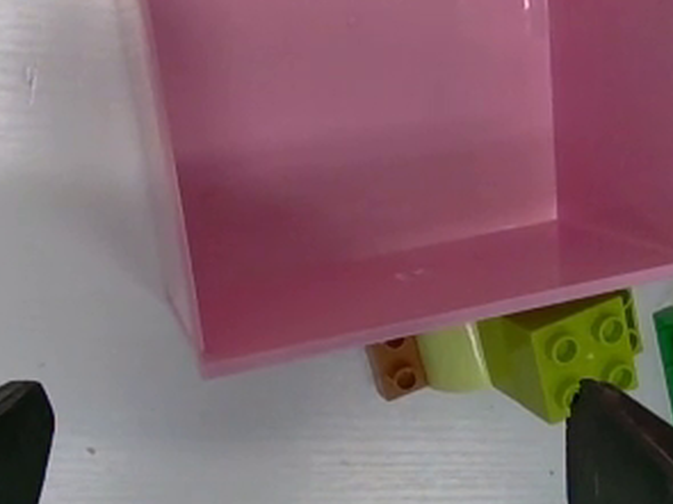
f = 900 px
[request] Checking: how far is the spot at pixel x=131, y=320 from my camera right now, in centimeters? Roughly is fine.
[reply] 29
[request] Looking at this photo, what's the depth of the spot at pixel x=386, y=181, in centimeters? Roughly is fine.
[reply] 31
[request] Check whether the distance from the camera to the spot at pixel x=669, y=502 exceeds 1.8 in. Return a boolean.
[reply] True
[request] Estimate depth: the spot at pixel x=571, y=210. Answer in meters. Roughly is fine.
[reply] 0.32
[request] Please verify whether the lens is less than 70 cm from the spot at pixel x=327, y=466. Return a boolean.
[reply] True
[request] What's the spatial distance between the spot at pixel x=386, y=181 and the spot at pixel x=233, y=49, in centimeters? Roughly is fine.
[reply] 7
